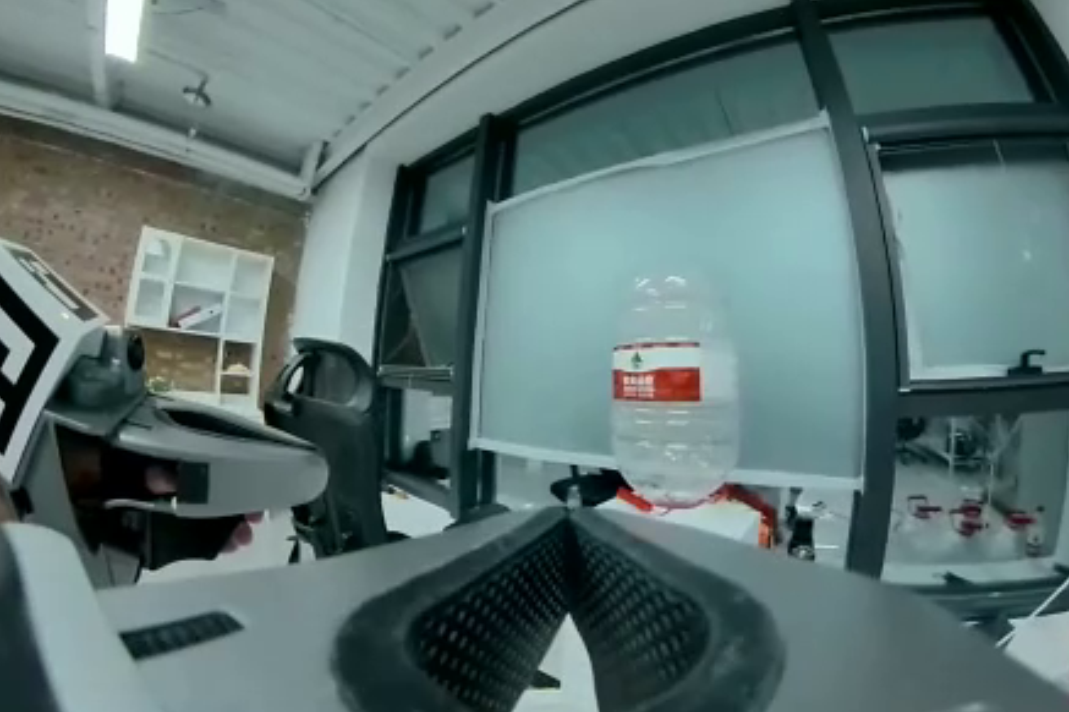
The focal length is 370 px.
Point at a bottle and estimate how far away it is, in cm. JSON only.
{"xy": [671, 363], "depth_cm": 58.4}
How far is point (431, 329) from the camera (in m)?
1.94
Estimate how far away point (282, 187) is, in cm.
231.4
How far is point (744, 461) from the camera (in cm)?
105.7
